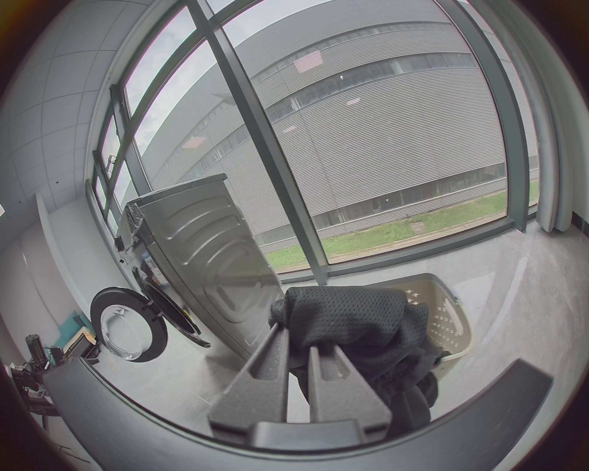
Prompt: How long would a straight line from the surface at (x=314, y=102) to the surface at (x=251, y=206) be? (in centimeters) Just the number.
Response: 76.3

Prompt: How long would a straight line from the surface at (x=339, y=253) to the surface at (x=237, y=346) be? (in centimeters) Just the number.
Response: 85.2

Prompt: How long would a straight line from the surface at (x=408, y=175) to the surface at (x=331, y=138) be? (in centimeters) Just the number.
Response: 47.9

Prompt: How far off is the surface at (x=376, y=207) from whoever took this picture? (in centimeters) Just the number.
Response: 88.0

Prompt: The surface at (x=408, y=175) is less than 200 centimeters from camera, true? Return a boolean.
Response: true

